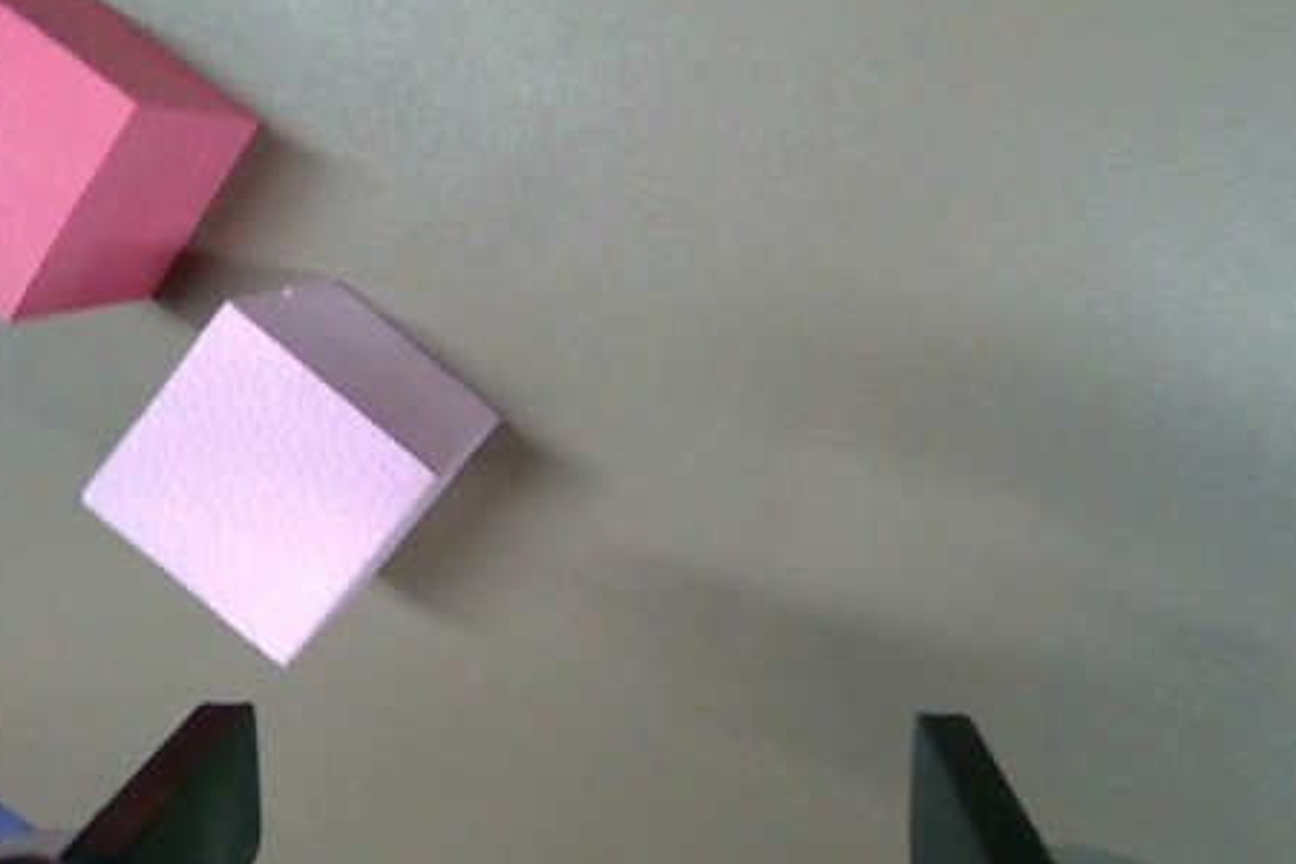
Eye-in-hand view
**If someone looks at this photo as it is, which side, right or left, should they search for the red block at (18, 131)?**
Left.

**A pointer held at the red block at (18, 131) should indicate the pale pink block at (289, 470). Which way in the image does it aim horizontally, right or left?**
Right.

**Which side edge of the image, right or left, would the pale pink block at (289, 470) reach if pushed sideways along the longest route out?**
Right.

